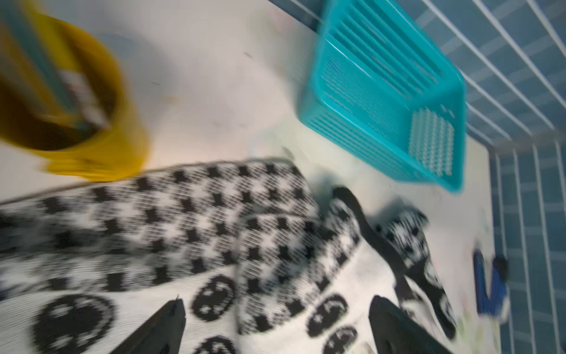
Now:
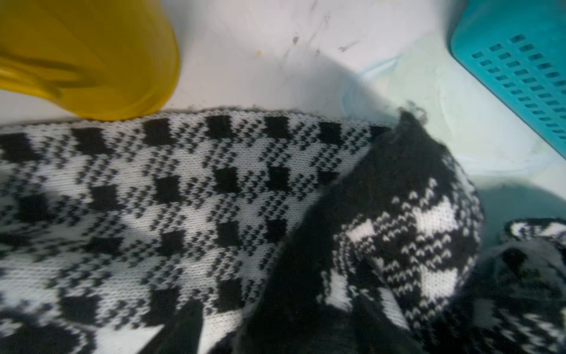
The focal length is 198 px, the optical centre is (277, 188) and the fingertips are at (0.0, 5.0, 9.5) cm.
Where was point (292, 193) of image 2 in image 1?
[226, 206]
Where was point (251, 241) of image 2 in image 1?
[205, 237]
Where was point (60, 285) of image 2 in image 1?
[104, 269]
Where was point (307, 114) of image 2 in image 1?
[230, 163]
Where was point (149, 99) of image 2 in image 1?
[134, 166]
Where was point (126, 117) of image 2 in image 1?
[120, 177]
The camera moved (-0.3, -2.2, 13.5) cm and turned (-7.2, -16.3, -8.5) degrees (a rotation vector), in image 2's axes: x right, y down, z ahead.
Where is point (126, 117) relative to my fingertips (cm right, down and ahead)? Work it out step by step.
In image 1: (120, 177)
Lens distortion: small
Corrected for the turn = (120, 177) rotated by (7.2, 16.3, 8.5) degrees = (199, 139)
Disparity in x = 199 - 126 = 73 px
Pixels from centre = 199 - 277 = -78 px
Depth = (focal length · move right - pixels from centre · move ahead) / disparity = (198 · (-0.3) - (-78) · 13.5) / 73 = (-59.4 - (-1053)) / 73 = 993.6 / 73 = 13.6 cm
Right of the camera ≈ -10.4 cm
Down from the camera ≈ -4.6 cm
From the fingertips = (right, down, depth) - fingertips = (-10.4, -4.6, 13.6) - (0.0, 5.0, 9.5) = (-10.4, -9.6, 4.1) cm
If I closed now, would that point be between the fingertips? no
